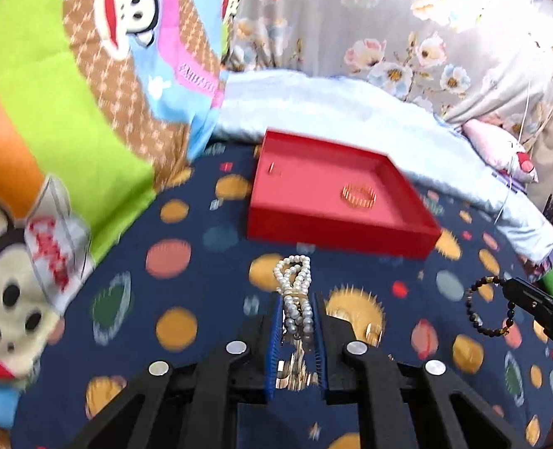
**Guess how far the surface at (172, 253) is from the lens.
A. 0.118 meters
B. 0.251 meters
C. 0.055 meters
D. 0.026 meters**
B. 0.251 meters

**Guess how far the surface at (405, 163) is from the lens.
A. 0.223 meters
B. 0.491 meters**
B. 0.491 meters

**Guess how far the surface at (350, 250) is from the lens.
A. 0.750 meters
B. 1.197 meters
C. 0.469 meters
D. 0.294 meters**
D. 0.294 meters

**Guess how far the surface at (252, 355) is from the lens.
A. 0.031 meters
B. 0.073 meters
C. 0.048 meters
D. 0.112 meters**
B. 0.073 meters

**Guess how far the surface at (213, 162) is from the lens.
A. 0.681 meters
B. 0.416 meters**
B. 0.416 meters

